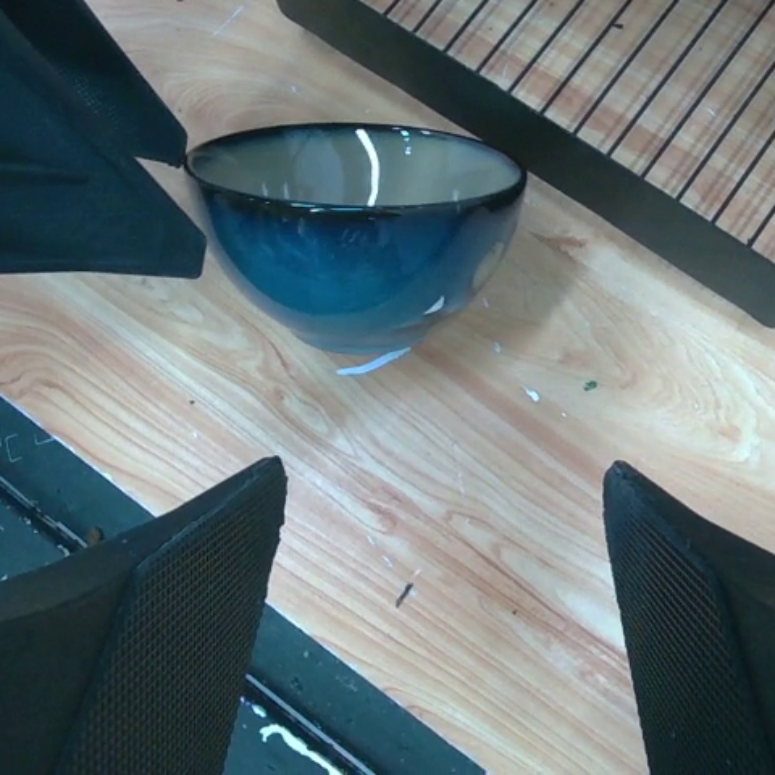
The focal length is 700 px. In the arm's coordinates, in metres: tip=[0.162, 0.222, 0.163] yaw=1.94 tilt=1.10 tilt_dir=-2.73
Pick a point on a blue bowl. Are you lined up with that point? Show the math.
Blue bowl: pixel (331, 181)
Spot straight below the gripper: (482, 510)
Error right in the picture ≈ -0.057 m
Error up in the picture ≈ 0.126 m
Picture right, in the arm's axes = (cos(yaw), sin(yaw)) = (cos(1.94), sin(1.94)) = (-0.361, 0.933)
Picture up, in the arm's axes = (-sin(yaw), cos(yaw)) = (-0.933, -0.361)
Move = error right · picture right + error up · picture up = -0.057 · (-0.361, 0.933) + 0.126 · (-0.933, -0.361) = (-0.097, -0.099) m
Goal = tip + move = (0.162, 0.222) + (-0.097, -0.099) = (0.065, 0.123) m
Length of the move = √((-0.097)² + (-0.099)²) = 0.139 m
Lined up (within 0.02 m)? 0.139 ≥ 0.02, so no
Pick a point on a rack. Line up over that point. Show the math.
Rack: pixel (745, 121)
Spot straight below the gripper: (482, 510)
Error right in the picture ≈ 0.122 m
Error up in the picture ≈ 0.178 m
Picture right, in the arm's axes = (cos(yaw), sin(yaw)) = (cos(1.94), sin(1.94)) = (-0.361, 0.933)
Picture up, in the arm's axes = (-sin(yaw), cos(yaw)) = (-0.933, -0.361)
Move = error right · picture right + error up · picture up = 0.122 · (-0.361, 0.933) + 0.178 · (-0.933, -0.361) = (-0.210, 0.050) m
Goal = tip + move = (0.162, 0.222) + (-0.210, 0.050) = (-0.048, 0.272) m
Length of the move = √((-0.210)² + 0.050²) = 0.216 m
Lined up already (within 0.02 m)? 0.216 ≥ 0.02, so no
